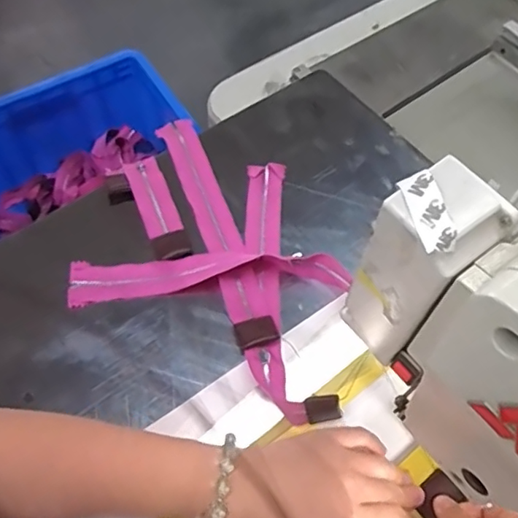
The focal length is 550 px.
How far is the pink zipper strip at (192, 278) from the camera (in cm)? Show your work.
Opposite edges: (69, 284), (342, 266)
True size ≈ 24.5 cm
Size in pixels = √((342 - 69)² + (284 - 266)²) = 274 px
Distance = focal length × true size / size in pixels = 550 × 24.5 / 274 = 49.2 cm
